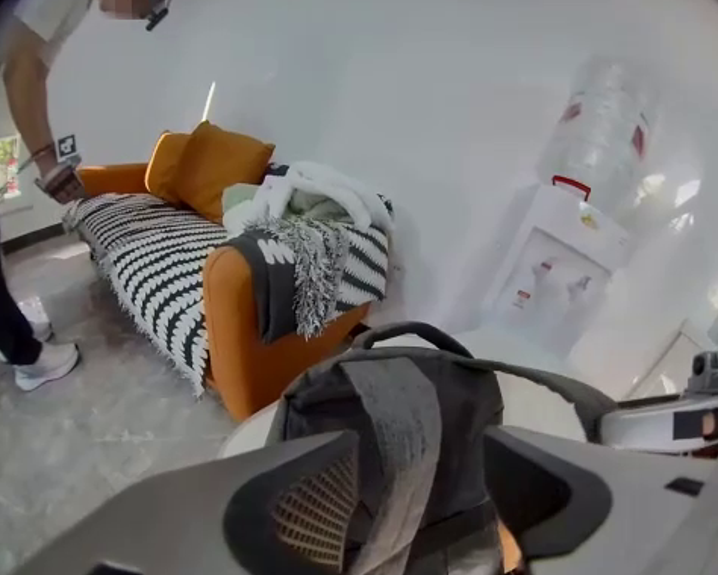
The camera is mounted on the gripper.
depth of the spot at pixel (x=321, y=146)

88.1 cm

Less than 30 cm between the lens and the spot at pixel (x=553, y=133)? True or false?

false

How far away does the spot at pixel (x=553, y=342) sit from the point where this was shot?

44.0 cm

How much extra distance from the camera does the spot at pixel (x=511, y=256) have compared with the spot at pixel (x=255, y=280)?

11.5 cm

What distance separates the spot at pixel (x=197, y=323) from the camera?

40.9 cm

